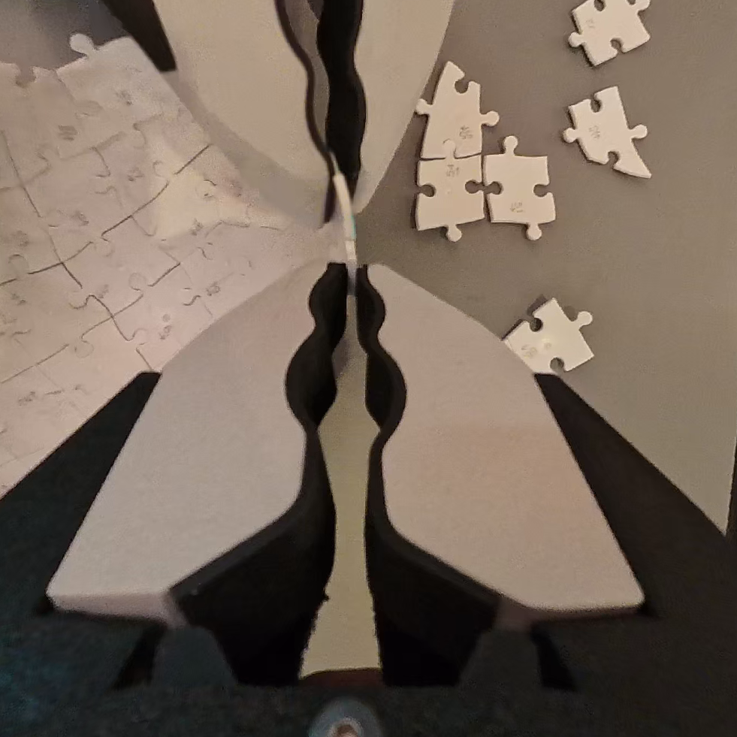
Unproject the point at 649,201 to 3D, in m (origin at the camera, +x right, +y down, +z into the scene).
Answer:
(0.118, -0.072, 0.251)

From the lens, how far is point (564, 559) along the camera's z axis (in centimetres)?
7.0

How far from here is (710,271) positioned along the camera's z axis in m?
0.26

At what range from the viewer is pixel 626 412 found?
0.25m

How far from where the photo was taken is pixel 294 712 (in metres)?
0.05

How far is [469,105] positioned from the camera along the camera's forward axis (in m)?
0.23

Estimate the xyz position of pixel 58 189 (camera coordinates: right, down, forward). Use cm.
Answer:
(-9.9, -5.9, 18.7)

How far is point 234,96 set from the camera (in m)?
0.11

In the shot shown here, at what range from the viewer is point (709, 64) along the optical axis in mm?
255

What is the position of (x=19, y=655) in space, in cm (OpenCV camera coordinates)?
(-3.3, 2.7, 6.0)

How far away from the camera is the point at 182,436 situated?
8.3cm

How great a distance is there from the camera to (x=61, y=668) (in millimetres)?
59
